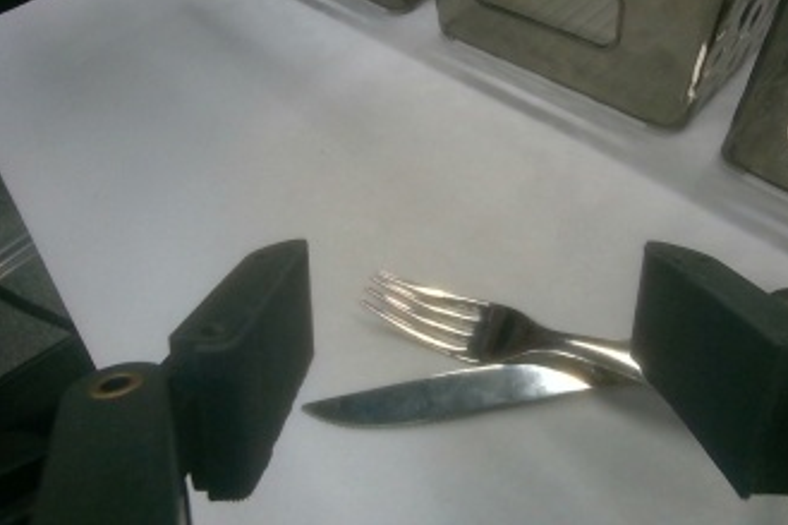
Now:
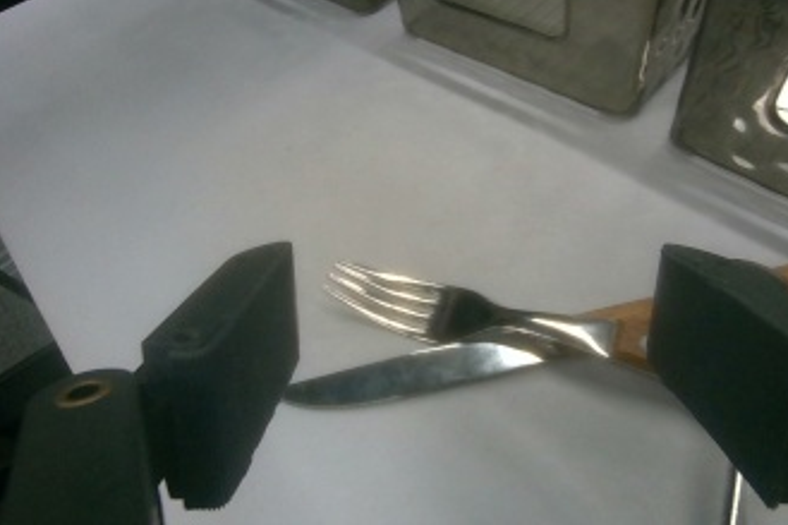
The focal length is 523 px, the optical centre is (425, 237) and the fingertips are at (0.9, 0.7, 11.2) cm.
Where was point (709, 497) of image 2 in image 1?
out of view
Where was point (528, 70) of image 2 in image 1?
[571, 78]
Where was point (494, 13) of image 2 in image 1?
[537, 17]
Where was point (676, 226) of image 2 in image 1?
[728, 248]
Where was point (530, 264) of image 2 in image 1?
[573, 283]
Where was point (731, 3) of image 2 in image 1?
out of view
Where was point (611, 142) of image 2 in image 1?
[658, 156]
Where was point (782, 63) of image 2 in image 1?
out of view
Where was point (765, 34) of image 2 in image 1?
out of view
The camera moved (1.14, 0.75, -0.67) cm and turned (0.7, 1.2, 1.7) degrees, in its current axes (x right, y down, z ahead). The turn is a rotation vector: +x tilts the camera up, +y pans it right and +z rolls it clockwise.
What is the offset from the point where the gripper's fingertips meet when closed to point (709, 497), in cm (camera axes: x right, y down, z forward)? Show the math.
In image 1: out of view, so can't triangulate
Estimated depth: about 15.0 cm
Right of the camera: about 8.3 cm
Down from the camera: about 7.6 cm
From the fingertips = (right, down, depth) - fingertips = (8.3, 7.6, 15.0) - (0.9, 0.7, 11.2) = (7.4, 6.9, 3.8) cm
Between the fingers? no
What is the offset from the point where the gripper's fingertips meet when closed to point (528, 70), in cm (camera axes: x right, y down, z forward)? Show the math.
In image 1: (571, 78)
Lens distortion: small
With the camera's turn undone = (571, 78) rotated by (-0.7, -1.2, -1.7) degrees = (554, 82)
Parallax in x = 554 - 528 = 26 px
Pixels from centre = 554 - 425 = 129 px
Depth = (focal length * move right - pixels from centre * move ahead) / parallax = (523 * 1.14 - 129 * (-0.67)) / 26 = (596.22 - (-86.43)) / 26 = 682.65 / 26 = 26.3 cm
Right of the camera = (x - centre x) * depth / focal length = (528 - 425) * 26.3 / 523 = 5.2 cm
Down from the camera = (y - centre y) * depth / focal length = (70 - 237) * 26.3 / 523 = -8.4 cm
From the fingertips = (right, down, depth) - fingertips = (5.2, -8.4, 26.3) - (0.9, 0.7, 11.2) = (4.3, -9.1, 15.1) cm
Between the fingers? no
